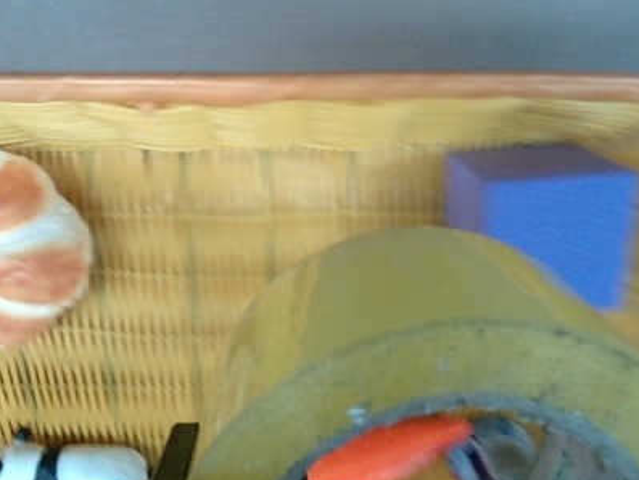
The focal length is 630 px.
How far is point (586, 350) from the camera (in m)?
0.105
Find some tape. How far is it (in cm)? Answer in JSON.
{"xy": [403, 322], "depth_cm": 10.8}
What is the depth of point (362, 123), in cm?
27.2
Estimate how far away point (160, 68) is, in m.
0.302
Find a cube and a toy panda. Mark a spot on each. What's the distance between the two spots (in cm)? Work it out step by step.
Cube: at (556, 202), depth: about 25.0 cm
Toy panda: at (66, 475), depth: about 33.7 cm
Gap across the image: about 26.7 cm
Depth gap = 33.7 - 25.0 = 8.7 cm
Distance = sqrt(gap across the image^2 + depth gap^2) = sqrt(26.7^2 + 8.7^2) = 28.1 cm
